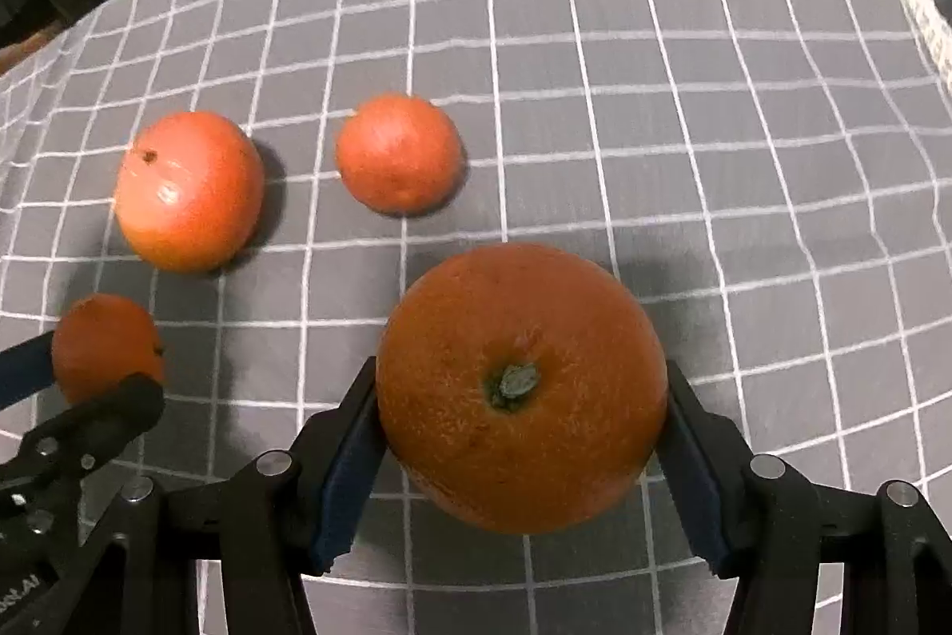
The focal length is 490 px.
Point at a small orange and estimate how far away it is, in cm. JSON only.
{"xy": [401, 159], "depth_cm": 16.1}
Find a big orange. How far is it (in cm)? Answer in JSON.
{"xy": [521, 372], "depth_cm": 7.8}
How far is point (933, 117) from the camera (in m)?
0.181
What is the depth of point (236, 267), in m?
0.184
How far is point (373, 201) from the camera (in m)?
0.175
